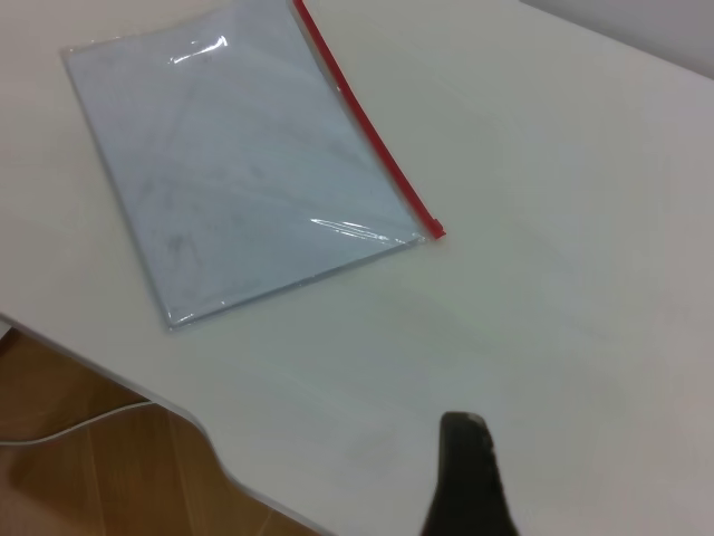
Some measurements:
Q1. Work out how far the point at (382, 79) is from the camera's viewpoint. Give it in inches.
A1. The point at (382, 79) sits about 26.0in away.

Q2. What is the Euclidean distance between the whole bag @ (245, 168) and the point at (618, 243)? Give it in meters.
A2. Just about 0.327m.

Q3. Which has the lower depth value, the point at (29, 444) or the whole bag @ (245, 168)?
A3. The whole bag @ (245, 168), I think.

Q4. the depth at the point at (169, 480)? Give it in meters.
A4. The camera is 1.232m from the point at (169, 480).

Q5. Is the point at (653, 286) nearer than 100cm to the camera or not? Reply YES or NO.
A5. YES

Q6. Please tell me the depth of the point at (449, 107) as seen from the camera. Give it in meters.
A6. Roughly 0.652m from the viewpoint.

